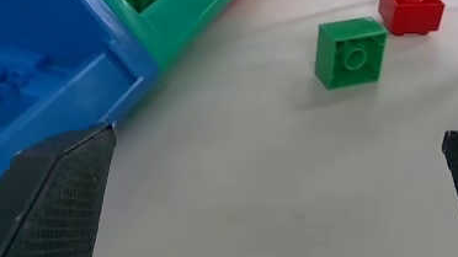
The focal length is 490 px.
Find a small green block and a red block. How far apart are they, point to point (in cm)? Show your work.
Small green block: at (351, 46), depth ≈ 25.7 cm
Red block: at (411, 9), depth ≈ 30.3 cm
Gap across the image ≈ 5.6 cm
Depth gap = 30.3 − 25.7 = 4.6 cm
Total distance = √(gap across the image² + depth gap²) = √(5.6² + 4.6²) = 7.2 cm
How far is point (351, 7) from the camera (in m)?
0.347
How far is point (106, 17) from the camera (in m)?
0.211
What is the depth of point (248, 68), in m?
0.287
